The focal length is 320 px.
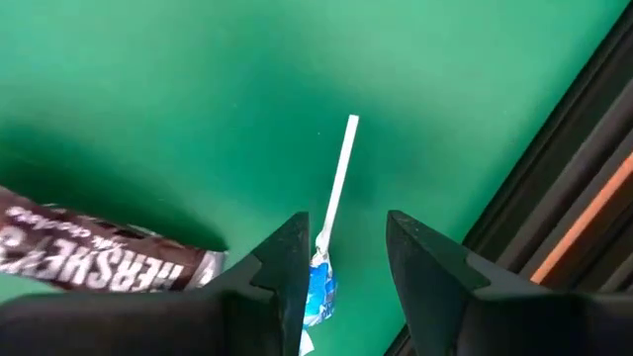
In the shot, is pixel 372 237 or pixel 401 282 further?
pixel 372 237

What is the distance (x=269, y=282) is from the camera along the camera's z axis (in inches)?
2.46

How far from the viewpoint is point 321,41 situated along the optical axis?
0.316ft

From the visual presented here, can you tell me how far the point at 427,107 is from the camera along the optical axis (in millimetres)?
108

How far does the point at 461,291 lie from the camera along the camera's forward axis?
0.06 metres

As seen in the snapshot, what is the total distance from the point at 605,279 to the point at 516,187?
0.184 ft

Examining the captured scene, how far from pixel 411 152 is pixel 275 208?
0.05 metres

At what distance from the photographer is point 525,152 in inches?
4.71

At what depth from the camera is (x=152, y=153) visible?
3.99 inches

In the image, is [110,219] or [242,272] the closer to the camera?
[242,272]

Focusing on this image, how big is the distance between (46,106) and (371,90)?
0.10 m

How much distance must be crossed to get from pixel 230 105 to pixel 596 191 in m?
0.13

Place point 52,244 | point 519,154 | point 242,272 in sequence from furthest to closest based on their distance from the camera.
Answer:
point 519,154
point 52,244
point 242,272

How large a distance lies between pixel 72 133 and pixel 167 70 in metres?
0.04

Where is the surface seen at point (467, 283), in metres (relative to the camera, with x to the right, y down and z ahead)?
(0.029, 0.020, 0.061)

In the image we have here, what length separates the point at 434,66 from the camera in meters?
0.10

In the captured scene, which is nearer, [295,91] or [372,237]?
[295,91]

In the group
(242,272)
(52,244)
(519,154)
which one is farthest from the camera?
(519,154)

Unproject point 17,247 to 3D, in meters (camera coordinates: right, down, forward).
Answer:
(-0.082, 0.019, 0.088)

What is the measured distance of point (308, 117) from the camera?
104mm

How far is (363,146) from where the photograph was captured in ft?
0.36

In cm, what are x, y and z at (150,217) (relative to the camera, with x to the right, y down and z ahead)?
(-5.5, 1.3, 10.9)

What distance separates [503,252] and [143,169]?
0.429 feet
